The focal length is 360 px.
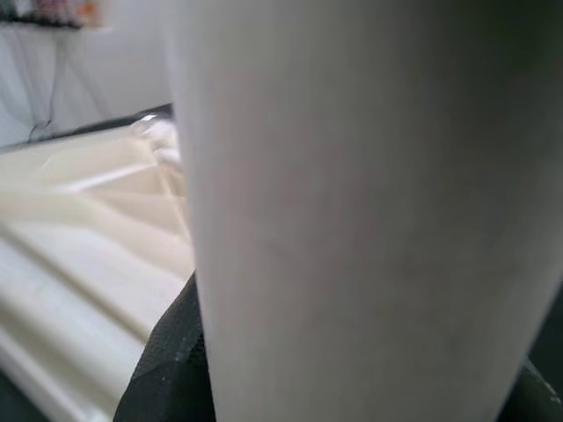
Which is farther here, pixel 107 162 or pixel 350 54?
pixel 107 162

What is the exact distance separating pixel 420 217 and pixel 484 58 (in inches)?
0.85

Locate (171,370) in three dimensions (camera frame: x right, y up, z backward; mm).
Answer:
(-19, -28, -61)

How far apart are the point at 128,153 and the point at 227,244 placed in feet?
1.24

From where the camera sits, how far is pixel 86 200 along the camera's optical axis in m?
0.30

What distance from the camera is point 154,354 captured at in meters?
0.06

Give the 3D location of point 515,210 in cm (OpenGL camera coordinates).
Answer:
(3.4, -0.1, -5.1)

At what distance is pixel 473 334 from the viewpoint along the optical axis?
0.06 m

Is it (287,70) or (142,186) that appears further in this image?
(142,186)

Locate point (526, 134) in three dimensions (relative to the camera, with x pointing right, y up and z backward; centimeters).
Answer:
(3.3, 1.0, -4.8)

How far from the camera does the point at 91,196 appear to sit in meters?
0.31

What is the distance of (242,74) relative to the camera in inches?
2.01

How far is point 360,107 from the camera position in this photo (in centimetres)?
4.7

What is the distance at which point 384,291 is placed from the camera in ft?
0.18

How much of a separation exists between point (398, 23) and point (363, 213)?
0.081ft

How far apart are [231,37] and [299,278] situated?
37 mm

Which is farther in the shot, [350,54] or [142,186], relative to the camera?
[142,186]

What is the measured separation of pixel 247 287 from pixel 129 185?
1.004 feet

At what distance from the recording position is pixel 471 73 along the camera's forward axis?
0.147 feet

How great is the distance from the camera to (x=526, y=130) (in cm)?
4.7

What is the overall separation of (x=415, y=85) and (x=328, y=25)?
13 mm
